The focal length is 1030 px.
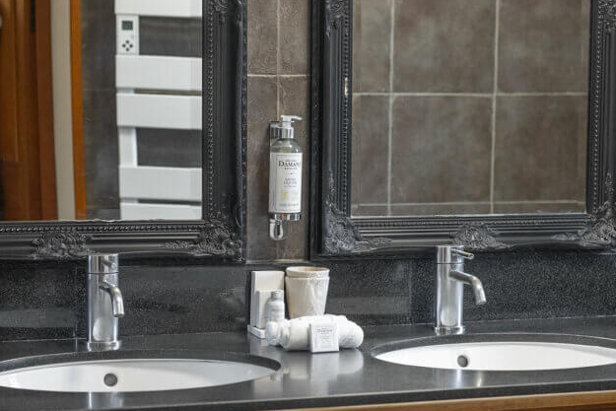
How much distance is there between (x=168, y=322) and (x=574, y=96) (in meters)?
0.98

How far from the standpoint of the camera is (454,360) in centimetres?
201

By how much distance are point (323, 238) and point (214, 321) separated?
27 cm

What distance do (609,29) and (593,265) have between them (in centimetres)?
51

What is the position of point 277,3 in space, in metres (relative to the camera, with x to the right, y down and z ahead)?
(-0.06, -0.40, 2.03)

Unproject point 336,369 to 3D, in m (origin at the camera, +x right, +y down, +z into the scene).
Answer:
(0.05, 0.27, 1.71)

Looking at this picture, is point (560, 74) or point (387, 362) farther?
point (560, 74)

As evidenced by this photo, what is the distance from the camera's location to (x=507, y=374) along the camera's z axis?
1693mm

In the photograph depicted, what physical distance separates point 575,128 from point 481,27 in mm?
303

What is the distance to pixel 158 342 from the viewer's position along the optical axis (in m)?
1.92

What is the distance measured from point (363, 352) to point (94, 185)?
1.96 ft

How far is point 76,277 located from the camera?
195 centimetres

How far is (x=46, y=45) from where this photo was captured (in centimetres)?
192

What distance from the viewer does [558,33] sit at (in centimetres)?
218

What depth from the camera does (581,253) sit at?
2223 mm

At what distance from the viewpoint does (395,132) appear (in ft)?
6.86

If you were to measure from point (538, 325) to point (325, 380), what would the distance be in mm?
675

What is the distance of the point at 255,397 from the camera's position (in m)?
1.51

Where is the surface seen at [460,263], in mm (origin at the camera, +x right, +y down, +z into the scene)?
(313, 119, 2101)
